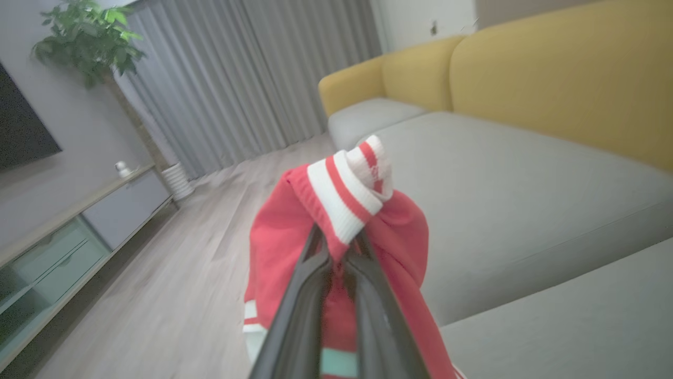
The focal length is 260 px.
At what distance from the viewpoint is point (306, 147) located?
3.06 m

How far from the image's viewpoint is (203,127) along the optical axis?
330.7 centimetres

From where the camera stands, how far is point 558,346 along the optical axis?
299 mm

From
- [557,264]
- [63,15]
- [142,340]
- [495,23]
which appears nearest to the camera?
[557,264]

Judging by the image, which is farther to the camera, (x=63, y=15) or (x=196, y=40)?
(x=196, y=40)

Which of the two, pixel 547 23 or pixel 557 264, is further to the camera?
pixel 547 23

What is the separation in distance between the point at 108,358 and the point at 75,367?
7.31 inches

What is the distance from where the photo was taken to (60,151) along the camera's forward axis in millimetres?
1797

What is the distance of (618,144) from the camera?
0.64 m

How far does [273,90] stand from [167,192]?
1.73 meters

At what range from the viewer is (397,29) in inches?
99.49

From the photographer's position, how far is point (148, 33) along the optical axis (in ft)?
9.19

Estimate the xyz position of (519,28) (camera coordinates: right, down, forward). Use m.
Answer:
(0.670, -0.633, 0.903)

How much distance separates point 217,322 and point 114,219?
1360 millimetres

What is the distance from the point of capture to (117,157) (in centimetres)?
236.5

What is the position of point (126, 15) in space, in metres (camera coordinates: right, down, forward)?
(-2.318, -2.053, 2.690)

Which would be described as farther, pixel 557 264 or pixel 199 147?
pixel 199 147

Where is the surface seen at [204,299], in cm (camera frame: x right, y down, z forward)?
(-62.2, 46.6, 120.1)

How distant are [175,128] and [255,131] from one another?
3.345 ft

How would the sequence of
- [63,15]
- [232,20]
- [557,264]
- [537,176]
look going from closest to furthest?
[557,264], [537,176], [63,15], [232,20]

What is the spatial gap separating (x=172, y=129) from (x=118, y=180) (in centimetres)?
128.9

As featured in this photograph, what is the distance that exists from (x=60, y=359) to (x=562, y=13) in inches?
97.92

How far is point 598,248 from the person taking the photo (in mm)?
450
